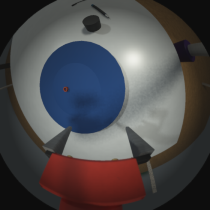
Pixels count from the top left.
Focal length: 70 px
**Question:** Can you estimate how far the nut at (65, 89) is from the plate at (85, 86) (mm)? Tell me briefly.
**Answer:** They're about 62 mm apart.

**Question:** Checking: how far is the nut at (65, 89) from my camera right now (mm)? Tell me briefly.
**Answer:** Around 175 mm.

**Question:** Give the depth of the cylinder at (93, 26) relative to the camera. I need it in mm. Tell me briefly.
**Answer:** It's roughly 93 mm from the lens.

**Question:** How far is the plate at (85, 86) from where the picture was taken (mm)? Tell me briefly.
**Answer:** The plate at (85, 86) sits about 170 mm away.

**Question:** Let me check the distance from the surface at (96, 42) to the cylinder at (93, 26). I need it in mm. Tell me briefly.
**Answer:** Looks like 44 mm.

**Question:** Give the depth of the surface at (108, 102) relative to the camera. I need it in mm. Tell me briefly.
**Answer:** About 175 mm.

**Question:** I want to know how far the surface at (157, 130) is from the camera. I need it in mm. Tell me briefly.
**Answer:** I'd estimate 210 mm.

